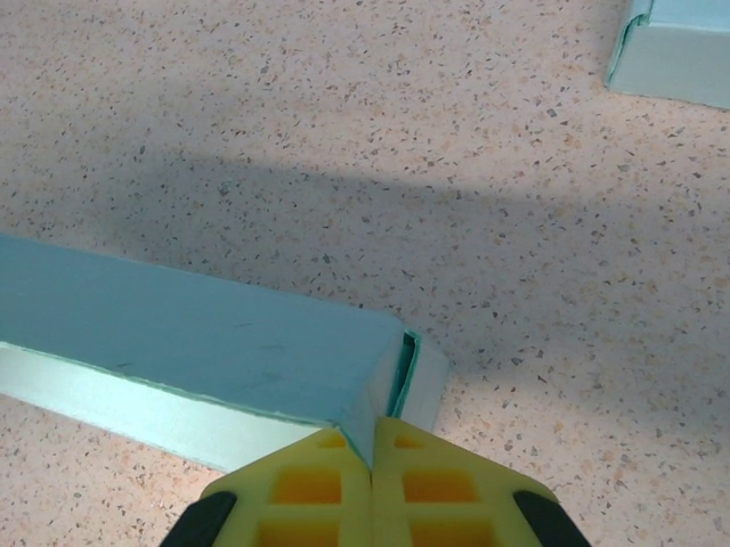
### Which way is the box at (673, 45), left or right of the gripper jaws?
Right

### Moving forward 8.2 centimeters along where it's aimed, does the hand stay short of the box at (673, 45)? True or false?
True

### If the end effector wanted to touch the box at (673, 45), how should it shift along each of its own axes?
Right: 11.1 centimeters, up: 7.7 centimeters, forward: 11.7 centimeters

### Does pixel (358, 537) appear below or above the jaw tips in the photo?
Below

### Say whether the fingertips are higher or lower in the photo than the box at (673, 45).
Lower

